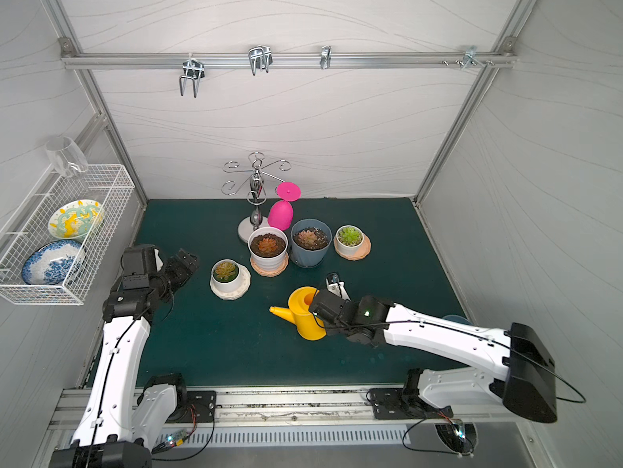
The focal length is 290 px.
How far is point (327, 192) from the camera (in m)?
1.247
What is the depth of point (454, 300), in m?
0.958
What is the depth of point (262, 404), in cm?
76.6
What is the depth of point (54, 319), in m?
0.737
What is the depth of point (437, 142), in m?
1.074
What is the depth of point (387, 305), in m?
0.556
